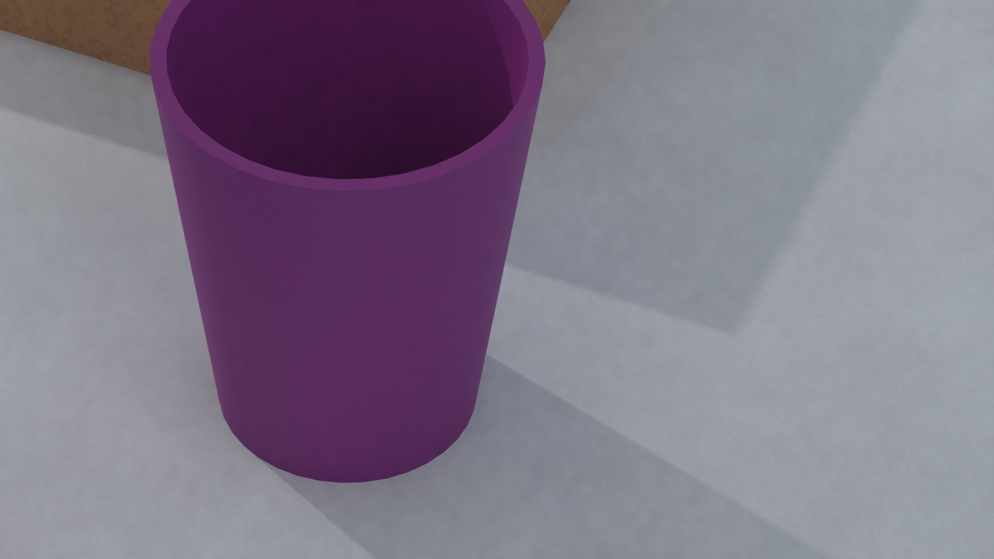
Operator: dist pixel [78, 156] to the cup @ [347, 266]? Roughly is fine. Spell it out.
Robot: thirteen centimetres
Operator: Please tell me the depth of the cup @ [347, 266] as seen from the camera. Roughly is fine. Spell it out.
Robot: eighty centimetres
Operator: What's the distance from my viewpoint to pixel [240, 359]? Roughly is fine. Spell it out.
Robot: eighty-three centimetres
